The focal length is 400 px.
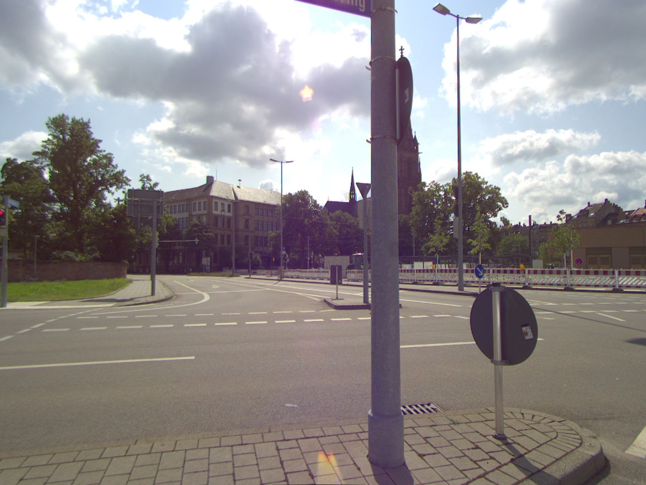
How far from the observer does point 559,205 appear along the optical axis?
3044 cm

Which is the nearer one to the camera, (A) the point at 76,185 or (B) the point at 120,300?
(B) the point at 120,300

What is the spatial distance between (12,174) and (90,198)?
1298 cm

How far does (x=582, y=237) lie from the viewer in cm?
3545

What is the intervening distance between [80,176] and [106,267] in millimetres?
13978

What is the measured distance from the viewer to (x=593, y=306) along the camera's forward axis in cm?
1146

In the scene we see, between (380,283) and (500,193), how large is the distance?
277ft

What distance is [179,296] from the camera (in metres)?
18.8

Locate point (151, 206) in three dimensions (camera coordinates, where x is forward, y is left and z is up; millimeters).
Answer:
(20105, 8692, 1738)

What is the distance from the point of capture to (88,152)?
60.8 meters

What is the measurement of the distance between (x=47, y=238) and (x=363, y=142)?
8171cm

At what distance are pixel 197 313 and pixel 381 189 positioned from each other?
8.84 m

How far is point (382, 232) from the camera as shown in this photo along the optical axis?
8.95 feet

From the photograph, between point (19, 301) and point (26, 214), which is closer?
point (19, 301)

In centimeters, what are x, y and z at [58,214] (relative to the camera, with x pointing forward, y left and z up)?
(5478, 3642, 374)

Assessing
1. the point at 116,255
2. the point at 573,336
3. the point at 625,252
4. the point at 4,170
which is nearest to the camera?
the point at 573,336

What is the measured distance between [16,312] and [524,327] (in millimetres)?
12509

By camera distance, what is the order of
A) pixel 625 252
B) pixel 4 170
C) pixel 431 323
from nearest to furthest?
1. pixel 431 323
2. pixel 625 252
3. pixel 4 170

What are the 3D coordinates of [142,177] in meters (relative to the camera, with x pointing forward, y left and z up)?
(61.69, 27.96, 9.72)

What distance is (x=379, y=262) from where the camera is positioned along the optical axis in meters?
2.71

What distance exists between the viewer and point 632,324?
854 cm

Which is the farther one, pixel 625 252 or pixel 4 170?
pixel 4 170

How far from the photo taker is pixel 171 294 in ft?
64.6
